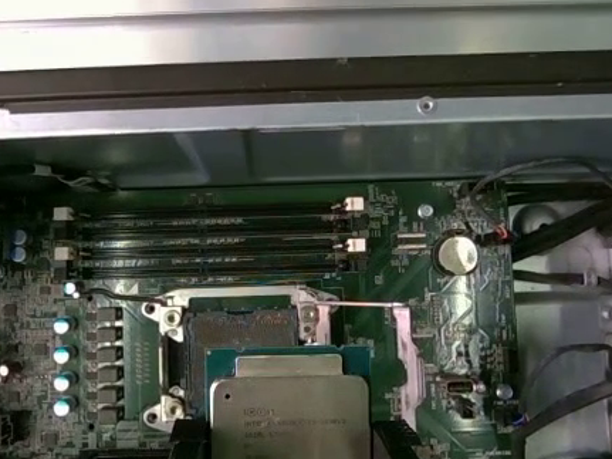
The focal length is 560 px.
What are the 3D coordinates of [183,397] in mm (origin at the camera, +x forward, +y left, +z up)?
(284, 63, -86)

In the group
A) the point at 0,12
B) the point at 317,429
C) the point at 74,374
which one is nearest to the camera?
the point at 317,429

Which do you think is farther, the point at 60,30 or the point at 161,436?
the point at 60,30

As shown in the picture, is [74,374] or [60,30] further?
[60,30]

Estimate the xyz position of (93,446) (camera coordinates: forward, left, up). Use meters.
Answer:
(0.281, 0.110, -0.112)

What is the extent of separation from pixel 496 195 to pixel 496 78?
16.1 centimetres

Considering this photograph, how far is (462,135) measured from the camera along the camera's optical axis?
0.205 metres

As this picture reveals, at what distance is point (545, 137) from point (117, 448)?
246 mm

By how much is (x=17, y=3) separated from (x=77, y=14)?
37 millimetres

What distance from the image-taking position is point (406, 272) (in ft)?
0.984

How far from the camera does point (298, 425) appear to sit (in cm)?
15.1

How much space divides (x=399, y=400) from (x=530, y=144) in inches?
5.64

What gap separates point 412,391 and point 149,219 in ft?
0.534

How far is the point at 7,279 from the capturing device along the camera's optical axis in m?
0.285

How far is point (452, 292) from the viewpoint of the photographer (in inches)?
11.83

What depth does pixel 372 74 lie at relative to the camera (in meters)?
0.152

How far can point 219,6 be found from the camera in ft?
1.063

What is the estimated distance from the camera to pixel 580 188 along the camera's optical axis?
0.324 metres

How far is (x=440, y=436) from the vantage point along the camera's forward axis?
294mm

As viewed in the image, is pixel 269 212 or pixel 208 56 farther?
pixel 208 56

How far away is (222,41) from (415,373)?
0.696 ft

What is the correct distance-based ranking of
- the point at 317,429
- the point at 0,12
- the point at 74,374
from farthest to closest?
1. the point at 0,12
2. the point at 74,374
3. the point at 317,429

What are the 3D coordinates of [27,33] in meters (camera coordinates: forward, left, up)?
(0.315, 0.164, 0.115)
